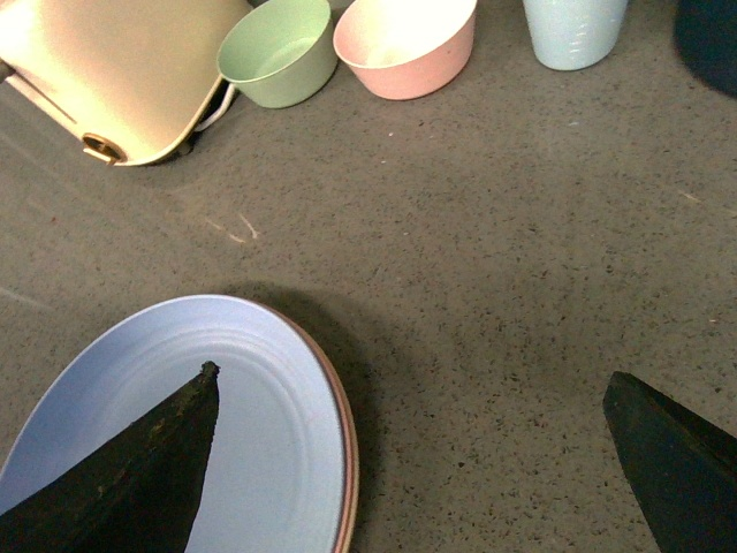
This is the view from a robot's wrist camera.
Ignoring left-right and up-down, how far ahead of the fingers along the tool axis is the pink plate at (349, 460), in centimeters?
About 7.7cm.
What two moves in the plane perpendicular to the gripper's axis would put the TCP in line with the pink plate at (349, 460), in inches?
Left: 0.7in; down: 4.8in.
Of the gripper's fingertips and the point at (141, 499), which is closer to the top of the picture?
The gripper's fingertips.
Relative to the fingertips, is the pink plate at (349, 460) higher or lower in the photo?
Lower.
